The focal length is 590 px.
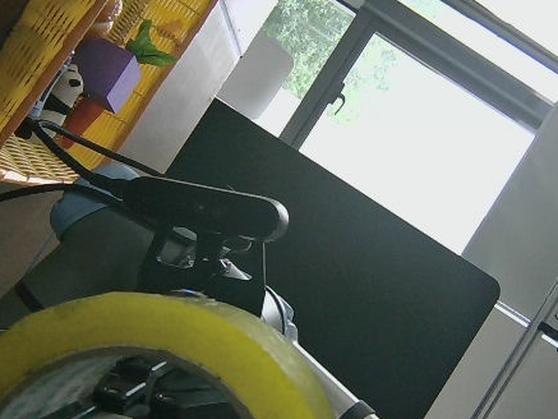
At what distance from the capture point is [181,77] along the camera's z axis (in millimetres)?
1114

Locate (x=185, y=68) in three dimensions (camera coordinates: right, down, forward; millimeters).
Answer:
(-170, -259, 1107)

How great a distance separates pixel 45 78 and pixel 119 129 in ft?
0.936

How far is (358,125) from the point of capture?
2.902 m

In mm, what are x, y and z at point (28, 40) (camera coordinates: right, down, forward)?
(-230, -156, 567)

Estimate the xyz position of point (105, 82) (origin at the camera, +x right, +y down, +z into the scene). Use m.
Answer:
(-0.194, -0.142, 0.683)

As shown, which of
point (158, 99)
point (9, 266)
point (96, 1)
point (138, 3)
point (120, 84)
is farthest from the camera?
point (158, 99)

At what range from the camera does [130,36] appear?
0.809 m

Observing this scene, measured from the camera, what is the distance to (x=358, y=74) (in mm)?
2913

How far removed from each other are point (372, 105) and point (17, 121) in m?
2.485

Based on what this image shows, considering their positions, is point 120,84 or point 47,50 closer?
point 47,50

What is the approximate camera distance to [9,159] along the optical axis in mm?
623

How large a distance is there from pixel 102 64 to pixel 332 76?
233.1cm

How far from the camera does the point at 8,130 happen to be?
0.547 metres

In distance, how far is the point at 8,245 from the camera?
0.861m

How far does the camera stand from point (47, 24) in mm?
565

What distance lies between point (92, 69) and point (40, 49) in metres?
0.113

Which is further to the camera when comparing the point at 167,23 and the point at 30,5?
the point at 167,23

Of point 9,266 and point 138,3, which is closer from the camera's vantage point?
point 138,3

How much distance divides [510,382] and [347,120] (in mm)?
1796

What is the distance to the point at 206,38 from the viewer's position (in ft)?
3.649

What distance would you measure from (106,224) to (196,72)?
80.1 centimetres

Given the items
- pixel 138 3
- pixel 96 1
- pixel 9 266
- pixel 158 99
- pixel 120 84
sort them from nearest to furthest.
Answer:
pixel 96 1 < pixel 120 84 < pixel 138 3 < pixel 9 266 < pixel 158 99
